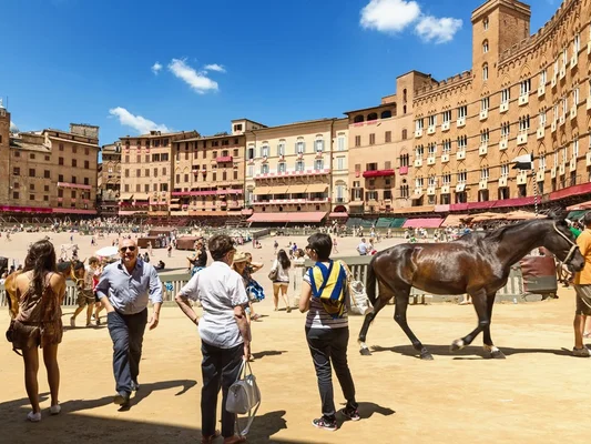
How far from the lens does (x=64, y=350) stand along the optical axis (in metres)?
7.81

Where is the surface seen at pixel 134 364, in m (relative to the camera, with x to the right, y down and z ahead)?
(-1.83, 1.62, 5.28)

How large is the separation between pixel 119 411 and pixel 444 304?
1040 cm

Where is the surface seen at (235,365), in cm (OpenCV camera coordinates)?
(-51, 122, 396)

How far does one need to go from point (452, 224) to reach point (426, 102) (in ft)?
58.5

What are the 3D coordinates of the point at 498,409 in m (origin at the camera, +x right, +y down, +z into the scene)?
(1.97, 1.81, 4.53)

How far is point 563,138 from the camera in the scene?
35.2 m

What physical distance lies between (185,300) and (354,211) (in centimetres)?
6099

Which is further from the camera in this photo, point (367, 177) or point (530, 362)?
point (367, 177)

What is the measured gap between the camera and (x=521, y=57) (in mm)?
43565

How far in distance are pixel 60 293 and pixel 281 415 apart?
97.2 inches

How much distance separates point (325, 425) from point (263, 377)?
6.11 ft

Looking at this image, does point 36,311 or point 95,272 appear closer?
point 36,311

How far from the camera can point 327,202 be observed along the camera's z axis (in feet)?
222

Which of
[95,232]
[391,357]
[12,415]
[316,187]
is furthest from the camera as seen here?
[316,187]

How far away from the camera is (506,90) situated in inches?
1818

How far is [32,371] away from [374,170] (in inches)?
2420

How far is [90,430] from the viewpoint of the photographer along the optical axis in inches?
167

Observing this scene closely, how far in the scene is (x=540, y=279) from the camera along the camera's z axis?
44.1 feet

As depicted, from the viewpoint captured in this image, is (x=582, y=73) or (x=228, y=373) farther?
(x=582, y=73)

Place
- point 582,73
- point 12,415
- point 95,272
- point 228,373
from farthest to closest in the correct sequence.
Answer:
point 582,73
point 95,272
point 12,415
point 228,373

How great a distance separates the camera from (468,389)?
5148 mm

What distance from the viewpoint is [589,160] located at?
30.5 meters
